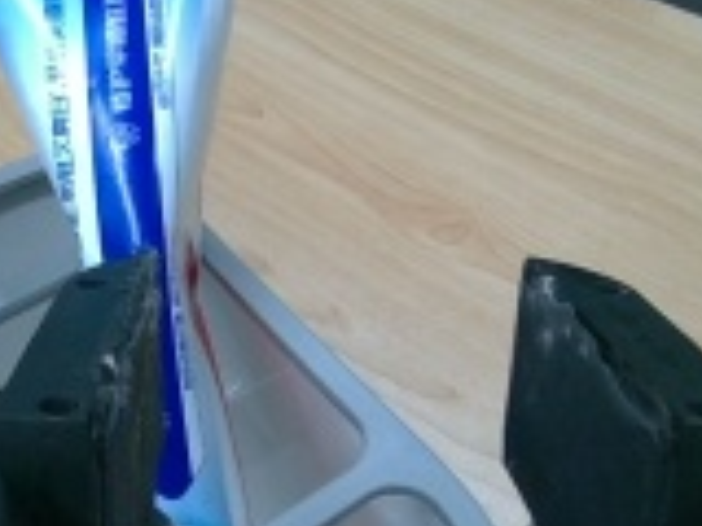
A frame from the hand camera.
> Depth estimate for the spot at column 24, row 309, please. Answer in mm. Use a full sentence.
Looking through the camera, the spot at column 24, row 309 is about 189 mm away.
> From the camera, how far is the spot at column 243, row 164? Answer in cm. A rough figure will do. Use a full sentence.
The distance between the lens and the spot at column 243, row 164 is 38 cm.
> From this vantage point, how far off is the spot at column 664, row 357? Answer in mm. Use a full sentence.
From the lens, the spot at column 664, row 357 is about 83 mm away.
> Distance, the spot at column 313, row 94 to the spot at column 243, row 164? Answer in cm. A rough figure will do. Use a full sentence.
A straight line from the spot at column 313, row 94 to the spot at column 243, row 164 would be 5 cm long.
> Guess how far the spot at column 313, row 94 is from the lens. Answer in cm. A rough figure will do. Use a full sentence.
The distance between the lens and the spot at column 313, row 94 is 41 cm.
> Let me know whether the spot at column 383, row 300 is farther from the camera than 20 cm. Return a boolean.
True
